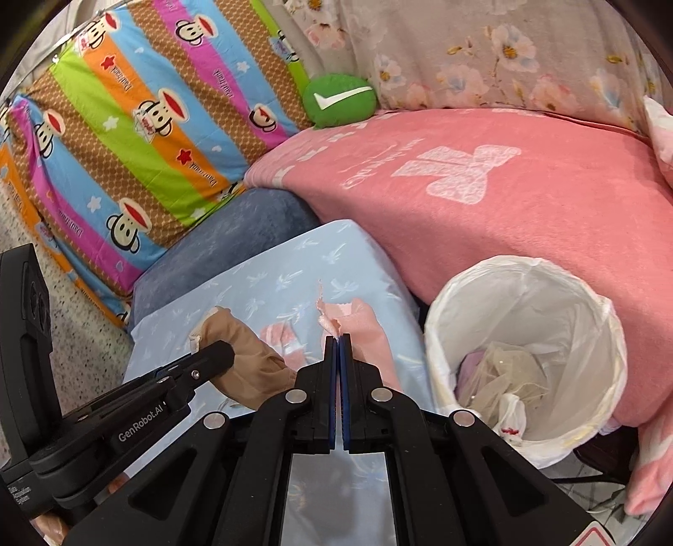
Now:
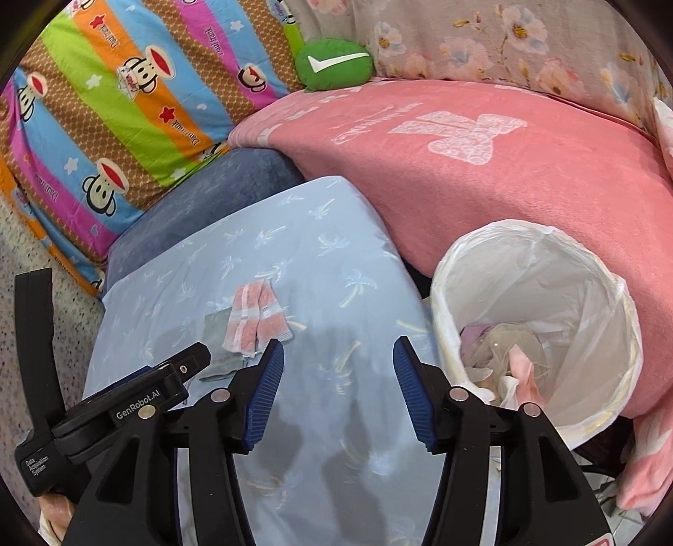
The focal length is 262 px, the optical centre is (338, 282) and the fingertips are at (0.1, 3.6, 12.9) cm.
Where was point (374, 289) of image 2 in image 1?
[379, 328]
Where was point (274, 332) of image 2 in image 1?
[295, 366]
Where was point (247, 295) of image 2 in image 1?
[270, 334]
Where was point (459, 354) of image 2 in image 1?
[448, 380]
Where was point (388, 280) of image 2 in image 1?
[391, 319]
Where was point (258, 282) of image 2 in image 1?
[280, 322]
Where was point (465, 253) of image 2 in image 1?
[457, 291]
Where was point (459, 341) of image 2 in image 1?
[447, 369]
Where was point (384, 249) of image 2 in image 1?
[388, 291]
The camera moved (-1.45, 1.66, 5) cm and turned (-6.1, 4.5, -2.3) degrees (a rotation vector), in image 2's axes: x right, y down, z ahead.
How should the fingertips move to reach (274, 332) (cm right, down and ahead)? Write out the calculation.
Same point in image 1: (295, 366)
Lens distortion: small
With the camera's turn undone = (295, 366) rotated by (6.1, -4.5, 2.3) degrees = (272, 335)
Parallax in y = 335 - 332 = 3 px, too small to triangulate
Estimated depth ≈ 26.4 cm
Right of the camera ≈ -6.6 cm
Down from the camera ≈ 5.2 cm
From the fingertips = (right, down, depth) - fingertips = (-6.6, 5.2, 26.4) - (0.1, 3.6, 12.9) = (-6.7, 1.6, 13.5) cm
Between the fingers? no
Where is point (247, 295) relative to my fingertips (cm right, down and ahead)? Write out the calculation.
Same point in image 1: (270, 334)
Lens distortion: small
With the camera's turn undone = (270, 334) rotated by (6.1, -4.5, 2.3) degrees = (247, 303)
Parallax in y = 303 - 295 = 8 px, too small to triangulate
Estimated depth ≈ 30.1 cm
Right of the camera ≈ -11.0 cm
Down from the camera ≈ 1.5 cm
From the fingertips = (right, down, depth) - fingertips = (-11.0, 1.5, 30.1) - (0.1, 3.6, 12.9) = (-11.1, -2.1, 17.2) cm
Between the fingers? no
